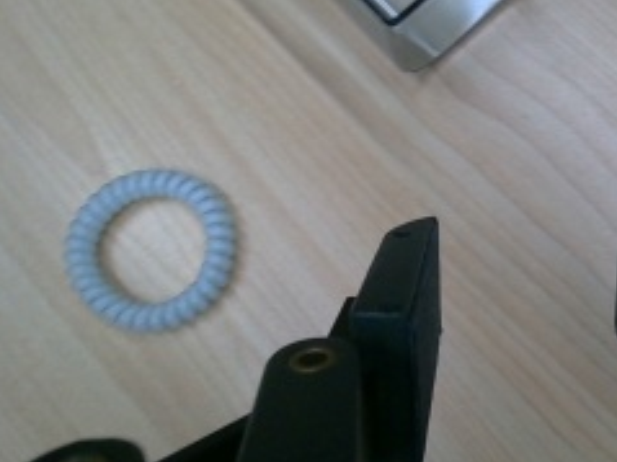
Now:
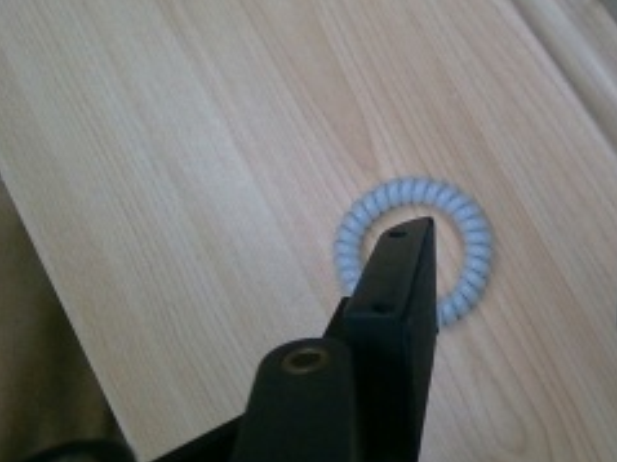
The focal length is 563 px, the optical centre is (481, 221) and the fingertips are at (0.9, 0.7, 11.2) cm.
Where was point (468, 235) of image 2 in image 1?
[207, 217]
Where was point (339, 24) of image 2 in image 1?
[40, 30]
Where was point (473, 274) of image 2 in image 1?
[217, 257]
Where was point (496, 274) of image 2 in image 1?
[245, 252]
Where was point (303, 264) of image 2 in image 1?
[40, 285]
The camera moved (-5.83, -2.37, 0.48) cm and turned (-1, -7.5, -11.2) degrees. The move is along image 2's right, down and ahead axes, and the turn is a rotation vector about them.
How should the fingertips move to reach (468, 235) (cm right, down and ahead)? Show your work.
Same point in image 1: (207, 217)
Lens distortion: small
With the camera's turn undone = (207, 217) rotated by (1, 7.5, 11.2) degrees = (299, 164)
Parallax in x = 299 − 468 = -169 px
Pixels from centre = 299 − 481 = -182 px
Depth = (focal length × move right − pixels from centre × move ahead) ÷ parallax = (563 × (-5.83) − (-182) × 0.48) ÷ (-169) = (-3282.29 − (-87.36)) ÷ (-169) = -3194.93 ÷ (-169) = 18.9 cm
Right of the camera = (x − centre x) × depth ÷ focal length = (468 − 481) × 18.9 ÷ 563 = -0.4 cm
Down from the camera = (y − centre y) × depth ÷ focal length = (235 − 221) × 18.9 ÷ 563 = 0.5 cm
Offset = (right, down, depth) − fingertips = (-0.4, 0.5, 18.9) − (0.9, 0.7, 11.2) = (-1.3, -0.2, 7.7) cm
Would the fingertips close on that exact spot? no
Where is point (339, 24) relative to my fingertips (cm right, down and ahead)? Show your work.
Same point in image 1: (40, 30)
Lens distortion: small
With the camera's turn undone = (40, 30) rotated by (1, 7.5, 11.2) degrees = (187, -34)
Parallax in x = 187 − 339 = -152 px
Pixels from centre = 187 − 481 = -294 px
Depth = (focal length × move right − pixels from centre × move ahead) ÷ parallax = (563 × (-5.83) − (-294) × 0.48) ÷ (-152) = (-3282.29 − (-141.12)) ÷ (-152) = -3141.17 ÷ (-152) = 20.7 cm
Right of the camera = (x − centre x) × depth ÷ focal length = (339 − 481) × 20.7 ÷ 563 = -5.2 cm
Down from the camera = (y − centre y) × depth ÷ focal length = (24 − 221) × 20.7 ÷ 563 = -7.2 cm
Offset = (right, down, depth) − fingertips = (-5.2, -7.2, 20.7) − (0.9, 0.7, 11.2) = (-6.1, -7.9, 9.5) cm
Would the fingertips close on that exact spot? no
